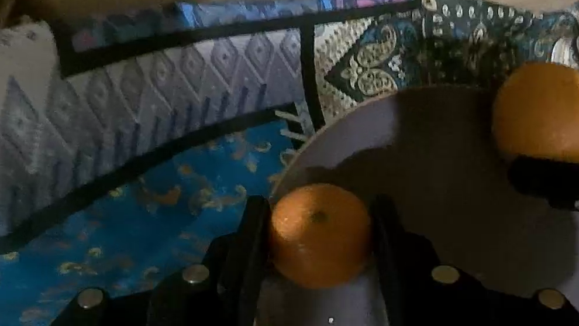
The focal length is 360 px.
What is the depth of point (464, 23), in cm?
21.1
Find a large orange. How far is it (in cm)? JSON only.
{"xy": [550, 110], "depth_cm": 13.0}
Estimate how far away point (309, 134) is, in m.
0.188
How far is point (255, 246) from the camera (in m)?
0.088
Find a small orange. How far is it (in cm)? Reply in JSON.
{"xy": [320, 227], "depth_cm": 9.8}
